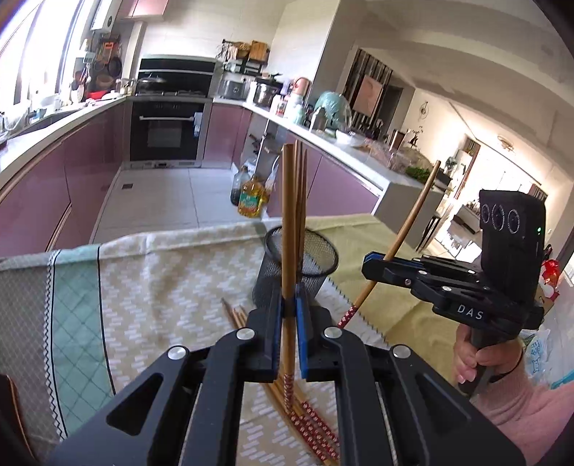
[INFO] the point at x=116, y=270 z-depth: 23.7 centimeters
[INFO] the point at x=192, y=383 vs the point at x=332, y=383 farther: The point at x=332, y=383
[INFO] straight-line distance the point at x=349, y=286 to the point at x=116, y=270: 36.3 centimeters
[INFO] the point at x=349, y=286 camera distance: 36.2 centimeters
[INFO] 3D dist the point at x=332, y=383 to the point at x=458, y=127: 673.7 centimeters
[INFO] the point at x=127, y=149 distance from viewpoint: 169.7 centimeters
